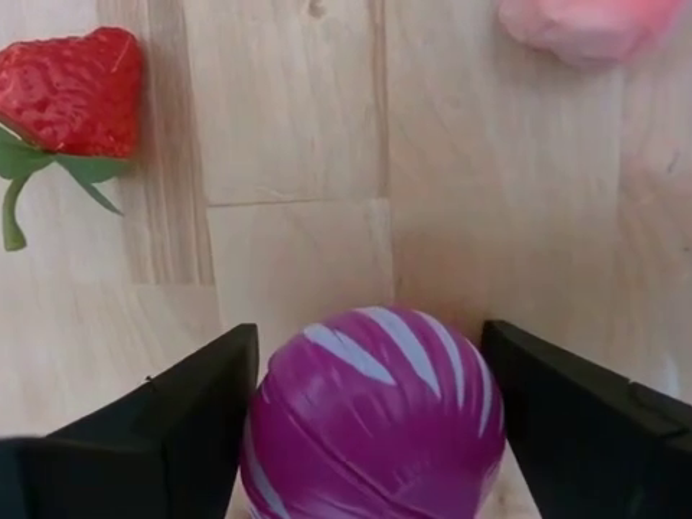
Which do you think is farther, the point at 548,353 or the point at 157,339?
the point at 157,339

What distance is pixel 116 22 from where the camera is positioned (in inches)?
4.37

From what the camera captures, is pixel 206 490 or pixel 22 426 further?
pixel 22 426

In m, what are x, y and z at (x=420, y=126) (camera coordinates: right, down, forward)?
(0.016, -0.029, 0.102)

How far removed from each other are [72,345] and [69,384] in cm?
1.4

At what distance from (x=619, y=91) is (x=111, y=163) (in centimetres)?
10.8

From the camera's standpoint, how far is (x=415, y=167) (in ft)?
0.343

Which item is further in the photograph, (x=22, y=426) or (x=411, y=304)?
(x=22, y=426)

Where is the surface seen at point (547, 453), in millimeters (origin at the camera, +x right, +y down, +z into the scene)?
(34, 33, 81)

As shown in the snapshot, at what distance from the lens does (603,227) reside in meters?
0.099

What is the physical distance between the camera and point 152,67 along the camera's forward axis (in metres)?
0.112

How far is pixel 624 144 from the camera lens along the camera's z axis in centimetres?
9.5

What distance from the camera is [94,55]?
3.88 inches

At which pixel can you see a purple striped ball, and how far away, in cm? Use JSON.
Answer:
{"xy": [375, 411], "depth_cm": 7.6}

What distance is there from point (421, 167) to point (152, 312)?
83 millimetres

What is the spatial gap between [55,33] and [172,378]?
99mm

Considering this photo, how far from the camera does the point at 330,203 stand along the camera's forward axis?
0.363 ft

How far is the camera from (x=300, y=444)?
7.6cm
